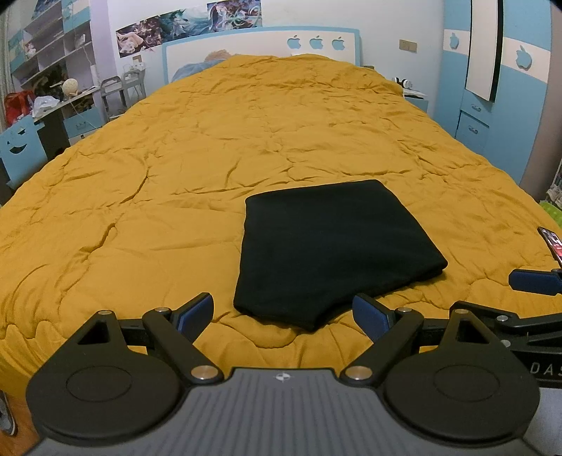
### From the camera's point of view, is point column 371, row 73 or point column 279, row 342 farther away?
point column 371, row 73

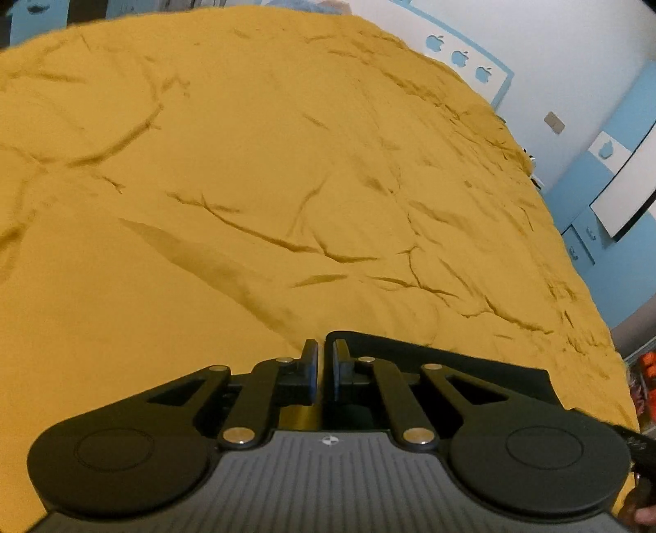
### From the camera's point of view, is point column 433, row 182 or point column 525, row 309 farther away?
point column 433, row 182

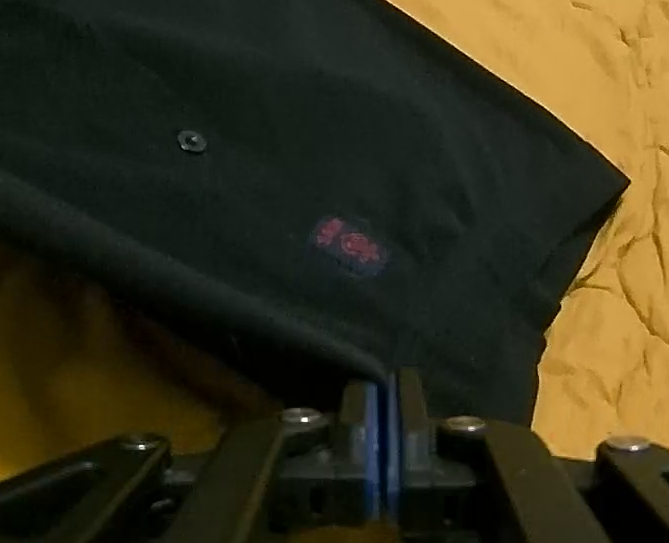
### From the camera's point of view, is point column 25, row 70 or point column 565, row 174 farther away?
point column 565, row 174

